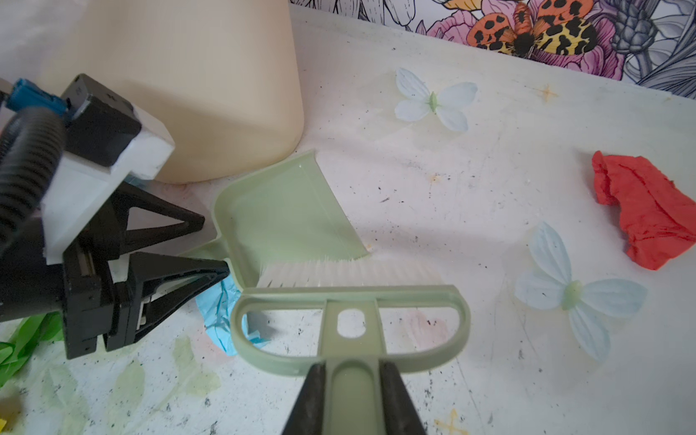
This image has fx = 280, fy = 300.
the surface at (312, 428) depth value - 2.5 inches
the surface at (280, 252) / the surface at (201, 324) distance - 3.4 inches
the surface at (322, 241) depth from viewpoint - 10.8 inches
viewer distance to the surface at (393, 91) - 13.9 inches
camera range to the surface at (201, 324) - 9.6 inches
